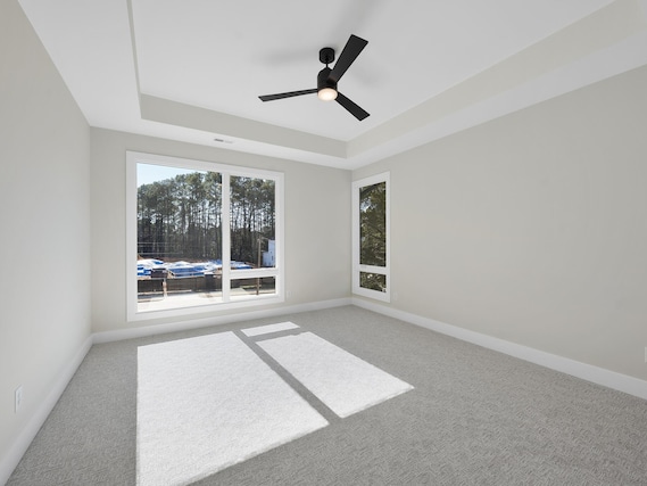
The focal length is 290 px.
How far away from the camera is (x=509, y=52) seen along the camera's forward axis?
2.55 m

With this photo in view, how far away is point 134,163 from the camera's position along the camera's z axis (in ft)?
11.7

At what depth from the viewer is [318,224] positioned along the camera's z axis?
5074mm

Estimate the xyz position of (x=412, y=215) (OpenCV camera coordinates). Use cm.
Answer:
(128, -40, 426)

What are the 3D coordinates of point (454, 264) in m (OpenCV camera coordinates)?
(1.64, 0.27, 3.69)

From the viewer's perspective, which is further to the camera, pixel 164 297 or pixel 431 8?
pixel 164 297

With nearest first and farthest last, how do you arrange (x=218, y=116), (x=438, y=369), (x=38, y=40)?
(x=38, y=40) < (x=438, y=369) < (x=218, y=116)

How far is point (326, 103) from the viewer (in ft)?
11.1

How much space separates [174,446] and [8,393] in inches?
35.9

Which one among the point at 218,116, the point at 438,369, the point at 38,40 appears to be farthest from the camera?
the point at 218,116

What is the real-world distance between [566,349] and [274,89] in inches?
150

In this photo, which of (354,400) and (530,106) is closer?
(354,400)

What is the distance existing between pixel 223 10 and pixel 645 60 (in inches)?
123

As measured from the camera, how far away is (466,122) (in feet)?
10.9

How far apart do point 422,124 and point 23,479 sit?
13.8ft

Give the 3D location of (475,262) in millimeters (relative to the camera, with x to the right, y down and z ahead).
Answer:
(1783, 227, 3452)

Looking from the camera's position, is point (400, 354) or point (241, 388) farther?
point (400, 354)

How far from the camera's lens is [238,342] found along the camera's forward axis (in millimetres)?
3417

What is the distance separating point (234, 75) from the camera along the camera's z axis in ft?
9.29

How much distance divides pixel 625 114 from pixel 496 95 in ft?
3.12

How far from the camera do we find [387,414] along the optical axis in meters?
2.02

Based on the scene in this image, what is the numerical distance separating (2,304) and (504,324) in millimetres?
4023

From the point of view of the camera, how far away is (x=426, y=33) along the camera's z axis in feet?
7.53
